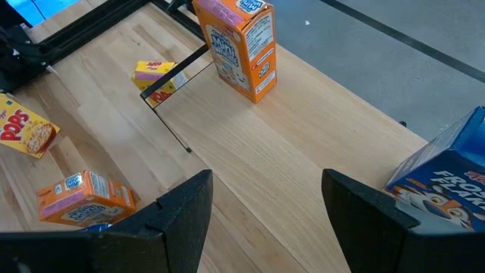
how much to move the arm left or right and up or down so it lines up with the orange cereal box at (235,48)
Give it in centimetres. Just the number. Use signs: + is right and down. -2.3, -5.2
What forward distance along the gripper's pointing direction separates the fingertips from the orange cereal box, in centimetres? Just the number. 16.6
